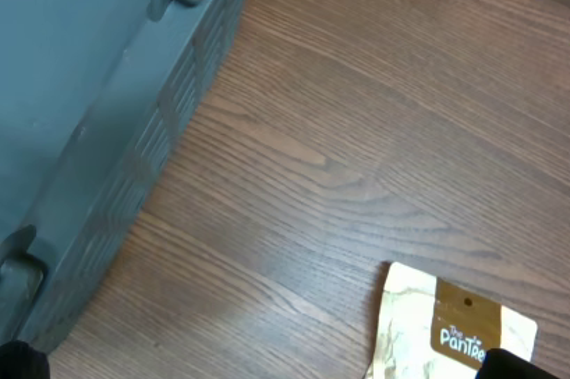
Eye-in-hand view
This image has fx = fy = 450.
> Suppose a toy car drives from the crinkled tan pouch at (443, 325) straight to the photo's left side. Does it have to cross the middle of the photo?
yes
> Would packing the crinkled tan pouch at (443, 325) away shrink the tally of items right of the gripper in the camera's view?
yes
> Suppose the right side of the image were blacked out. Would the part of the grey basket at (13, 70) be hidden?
no
